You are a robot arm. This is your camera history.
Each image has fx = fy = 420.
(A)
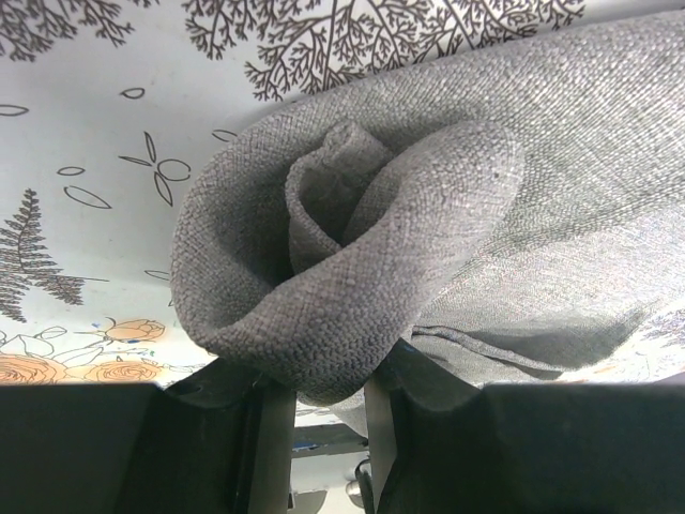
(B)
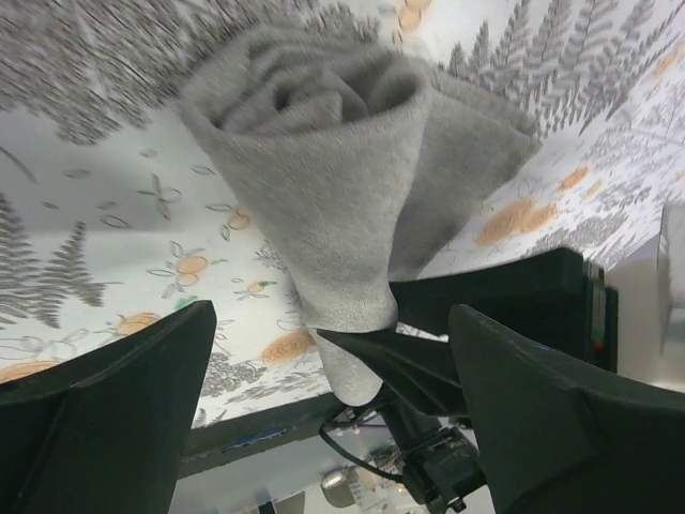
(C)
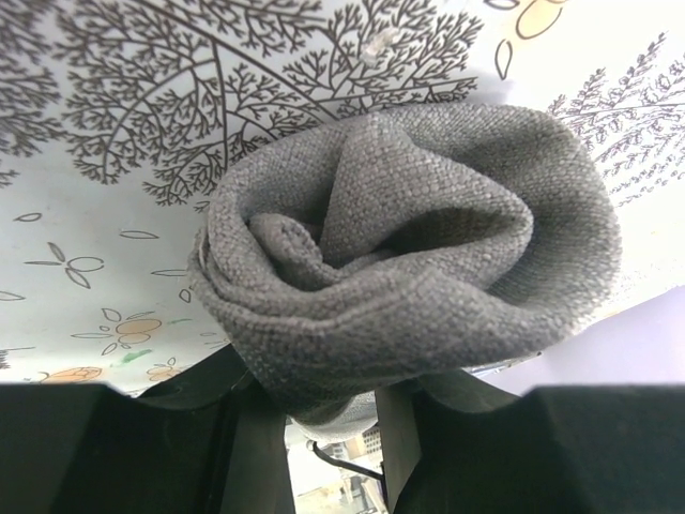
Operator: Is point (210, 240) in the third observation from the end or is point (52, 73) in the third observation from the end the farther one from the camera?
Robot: Point (210, 240) in the third observation from the end
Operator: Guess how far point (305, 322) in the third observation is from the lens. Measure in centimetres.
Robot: 6.7 centimeters
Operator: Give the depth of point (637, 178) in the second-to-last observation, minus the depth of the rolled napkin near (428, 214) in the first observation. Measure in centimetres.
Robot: 26.2 centimeters
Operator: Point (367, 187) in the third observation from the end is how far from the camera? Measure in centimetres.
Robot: 9.5 centimeters
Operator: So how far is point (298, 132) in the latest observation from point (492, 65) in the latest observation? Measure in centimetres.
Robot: 3.7 centimeters
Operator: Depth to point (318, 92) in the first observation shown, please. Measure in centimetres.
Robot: 8.2 centimeters
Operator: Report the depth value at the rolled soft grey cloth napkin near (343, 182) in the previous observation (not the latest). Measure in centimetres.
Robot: 12.5 centimeters
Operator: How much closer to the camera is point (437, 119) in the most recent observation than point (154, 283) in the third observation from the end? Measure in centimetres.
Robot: 4.5 centimeters
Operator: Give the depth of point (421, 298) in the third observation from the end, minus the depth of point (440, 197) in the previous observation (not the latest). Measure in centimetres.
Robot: -13.4 centimeters
